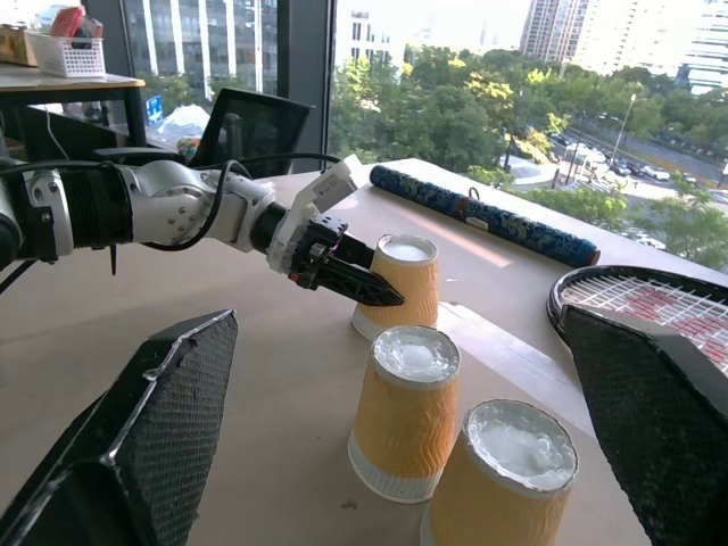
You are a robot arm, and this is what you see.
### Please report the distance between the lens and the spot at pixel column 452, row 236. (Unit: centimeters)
61.2 centimeters

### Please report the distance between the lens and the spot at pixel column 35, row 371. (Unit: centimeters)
33.3 centimeters

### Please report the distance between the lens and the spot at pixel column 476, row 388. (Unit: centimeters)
35.4 centimeters

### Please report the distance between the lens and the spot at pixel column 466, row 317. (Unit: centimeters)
43.7 centimeters

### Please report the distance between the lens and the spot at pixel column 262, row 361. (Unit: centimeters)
36.5 centimeters

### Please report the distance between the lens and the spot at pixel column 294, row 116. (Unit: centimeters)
116.9 centimeters

